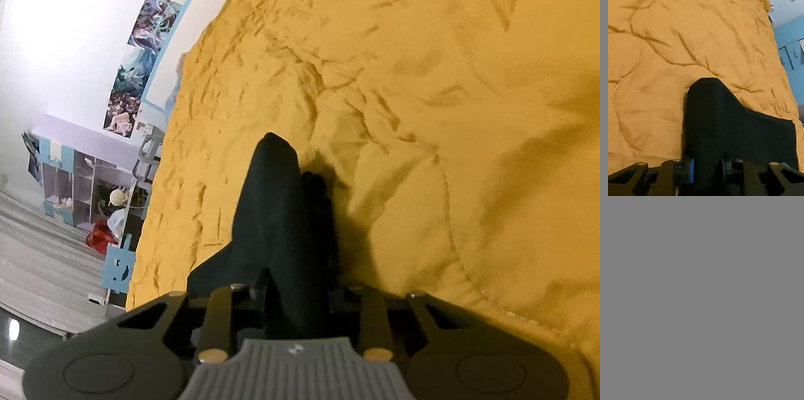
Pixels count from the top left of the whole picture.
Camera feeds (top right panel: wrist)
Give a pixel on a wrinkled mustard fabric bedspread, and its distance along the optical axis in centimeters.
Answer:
(622, 57), 11.8 centimeters

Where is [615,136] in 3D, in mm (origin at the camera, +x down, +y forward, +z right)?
(25, 95, -61)

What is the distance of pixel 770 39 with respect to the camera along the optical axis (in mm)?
590

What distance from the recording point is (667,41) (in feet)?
0.531

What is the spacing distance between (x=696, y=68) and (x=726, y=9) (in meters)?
0.236

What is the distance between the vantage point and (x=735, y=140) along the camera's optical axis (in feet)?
0.520

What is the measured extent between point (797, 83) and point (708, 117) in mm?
1449

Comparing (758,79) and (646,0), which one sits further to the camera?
(758,79)

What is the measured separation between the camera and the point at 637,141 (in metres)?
0.107

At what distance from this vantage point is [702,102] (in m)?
0.148

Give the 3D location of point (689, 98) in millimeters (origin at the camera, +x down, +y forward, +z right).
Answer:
(0, 153, -16)

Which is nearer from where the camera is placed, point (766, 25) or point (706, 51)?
point (706, 51)

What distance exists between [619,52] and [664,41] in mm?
54

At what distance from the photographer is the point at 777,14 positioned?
1593mm

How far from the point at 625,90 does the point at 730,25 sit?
262 mm

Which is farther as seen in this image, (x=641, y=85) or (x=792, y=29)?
(x=792, y=29)

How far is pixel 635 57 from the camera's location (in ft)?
0.422

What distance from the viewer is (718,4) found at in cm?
31.2
